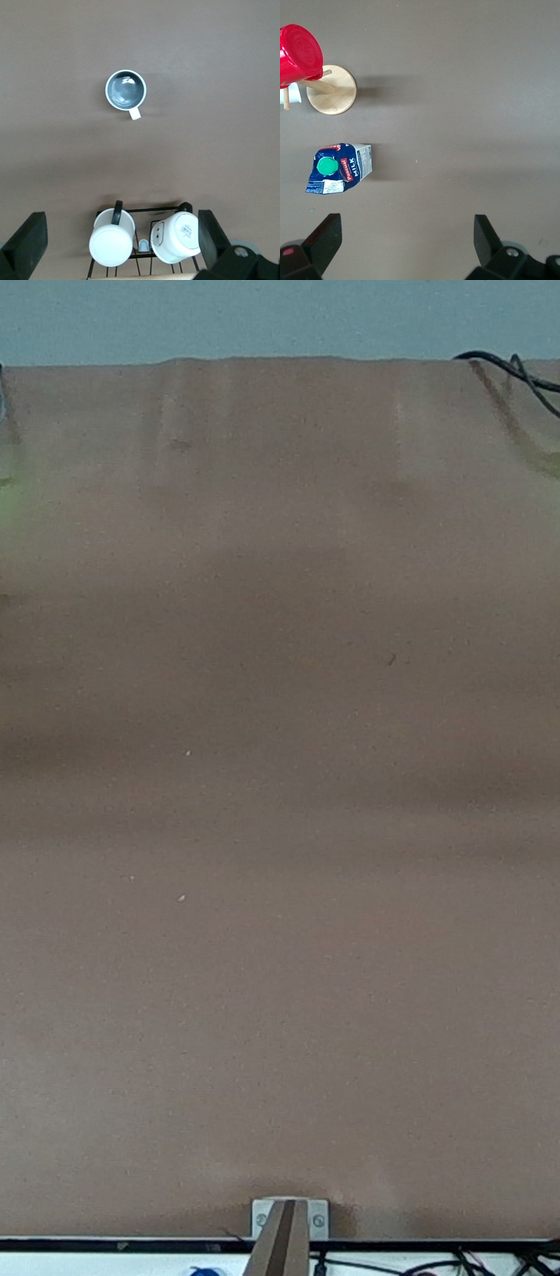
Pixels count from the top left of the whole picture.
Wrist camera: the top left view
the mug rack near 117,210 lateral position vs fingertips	Left 32 millimetres
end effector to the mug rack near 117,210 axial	361 millimetres
